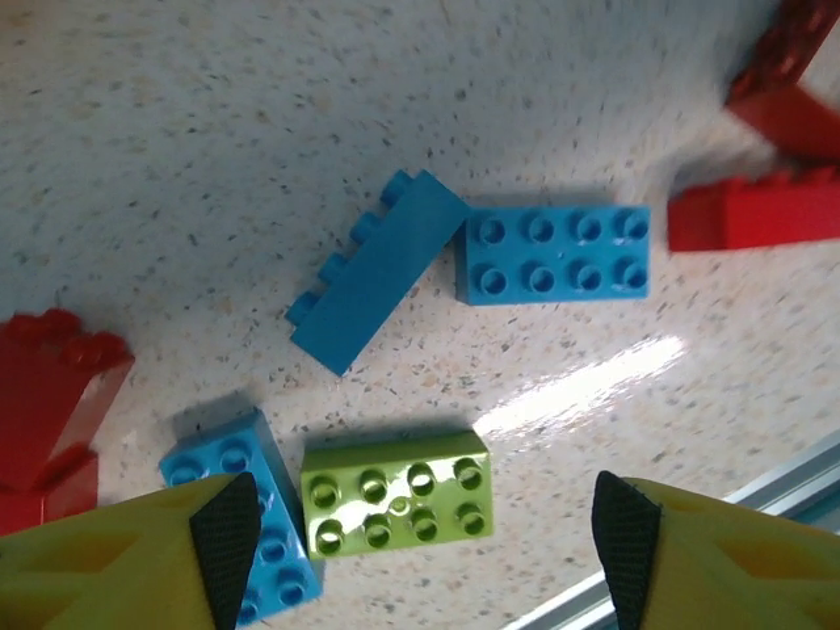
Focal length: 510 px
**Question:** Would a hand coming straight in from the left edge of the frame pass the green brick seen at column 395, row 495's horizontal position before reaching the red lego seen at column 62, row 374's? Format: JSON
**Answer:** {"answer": "no"}

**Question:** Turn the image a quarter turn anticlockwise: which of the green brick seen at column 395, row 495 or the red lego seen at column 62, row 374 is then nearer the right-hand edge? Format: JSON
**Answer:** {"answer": "the green brick"}

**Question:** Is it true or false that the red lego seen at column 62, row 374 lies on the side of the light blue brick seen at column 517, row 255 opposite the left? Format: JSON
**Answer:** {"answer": "false"}

